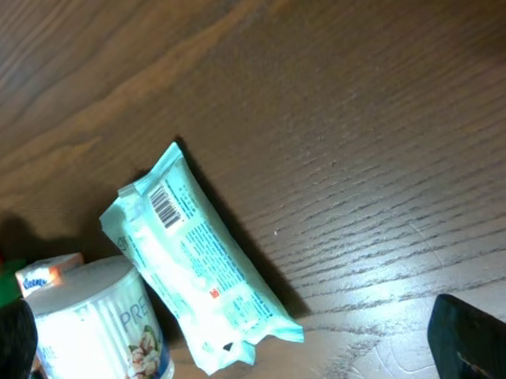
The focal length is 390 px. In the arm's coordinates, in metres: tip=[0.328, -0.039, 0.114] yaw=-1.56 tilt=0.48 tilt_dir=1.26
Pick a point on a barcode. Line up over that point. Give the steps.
Barcode: pixel (169, 214)
Going straight down, the gripper lands at: (332, 197)
Gap right in the image ~ -0.090 m
Gap up in the image ~ -0.019 m
Image right, in the arm's axes = (cos(yaw), sin(yaw)) = (cos(-1.56), sin(-1.56)) = (0.011, -1.000)
Image up, in the arm's axes = (-sin(yaw), cos(yaw)) = (1.000, 0.011)
Move = gap right * image right + gap up * image up = -0.090 * (0.011, -1.000) + (-0.019) * (1.000, 0.011) = (-0.020, 0.090) m
Target = tip + move = (0.328, -0.039) + (-0.020, 0.090) = (0.308, 0.051) m
Length of the move = sqrt((-0.020)**2 + 0.090**2) = 0.092 m
Lined up before the move (within 0.02 m)? 0.092 >= 0.02, so no
